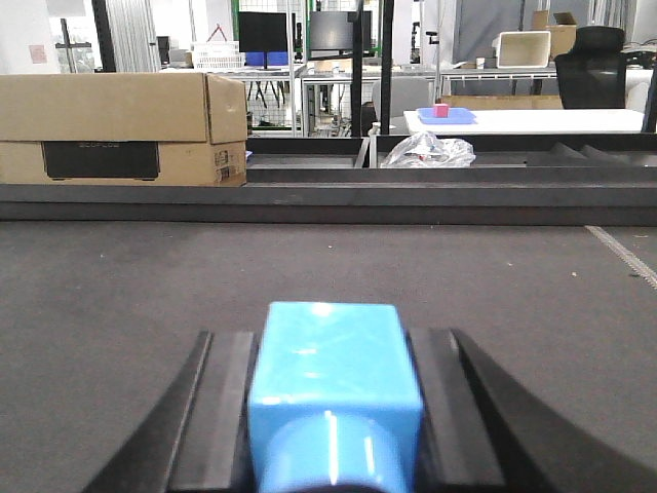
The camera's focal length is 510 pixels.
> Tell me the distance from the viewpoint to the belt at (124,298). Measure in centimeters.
74.2 cm
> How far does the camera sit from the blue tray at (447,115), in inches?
86.0 in
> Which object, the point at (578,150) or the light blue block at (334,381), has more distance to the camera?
the point at (578,150)
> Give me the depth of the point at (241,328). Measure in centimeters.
66.1 cm
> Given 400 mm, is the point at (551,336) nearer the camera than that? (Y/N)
N
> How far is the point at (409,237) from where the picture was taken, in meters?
0.918 m
